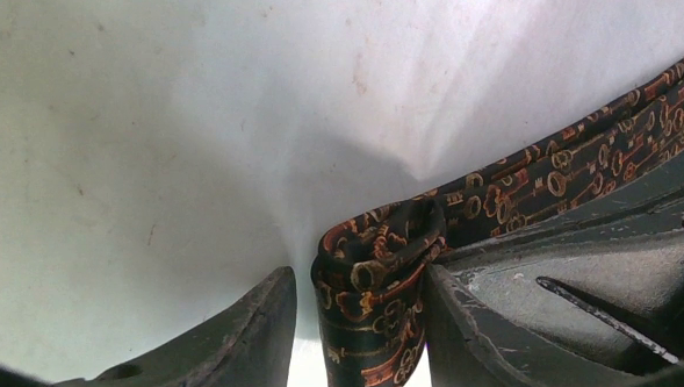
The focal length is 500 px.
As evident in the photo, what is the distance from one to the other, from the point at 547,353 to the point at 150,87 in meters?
0.102

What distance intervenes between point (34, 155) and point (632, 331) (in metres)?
0.165

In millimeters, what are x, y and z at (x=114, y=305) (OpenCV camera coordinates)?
(-57, 28, 126)

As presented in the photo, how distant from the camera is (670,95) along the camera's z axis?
24.4 centimetres

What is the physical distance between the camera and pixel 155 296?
5.16 inches

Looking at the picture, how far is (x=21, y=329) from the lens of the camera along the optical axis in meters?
0.115

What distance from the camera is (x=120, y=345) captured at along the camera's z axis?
128mm

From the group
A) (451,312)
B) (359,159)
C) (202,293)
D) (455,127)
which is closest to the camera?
(451,312)

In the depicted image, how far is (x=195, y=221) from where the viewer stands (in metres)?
0.133

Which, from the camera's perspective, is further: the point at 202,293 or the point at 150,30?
the point at 202,293

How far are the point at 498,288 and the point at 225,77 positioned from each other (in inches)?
3.94

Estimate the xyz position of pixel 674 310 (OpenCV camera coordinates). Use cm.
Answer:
(10.2, 3.6, 14.7)

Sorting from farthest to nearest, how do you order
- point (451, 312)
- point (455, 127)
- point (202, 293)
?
point (455, 127)
point (202, 293)
point (451, 312)

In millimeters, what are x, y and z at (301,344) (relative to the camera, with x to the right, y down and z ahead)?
(-13, 50, 162)

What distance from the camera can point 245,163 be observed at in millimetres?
138

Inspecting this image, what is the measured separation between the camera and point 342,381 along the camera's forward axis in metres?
0.146

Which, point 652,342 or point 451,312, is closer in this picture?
point 451,312

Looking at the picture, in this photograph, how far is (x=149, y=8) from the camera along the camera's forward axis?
117 mm

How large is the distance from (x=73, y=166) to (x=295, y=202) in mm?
59

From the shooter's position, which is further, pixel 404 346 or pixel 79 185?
pixel 404 346

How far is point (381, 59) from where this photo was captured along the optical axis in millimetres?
156

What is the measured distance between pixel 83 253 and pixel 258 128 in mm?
53

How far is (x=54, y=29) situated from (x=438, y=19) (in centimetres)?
11.2
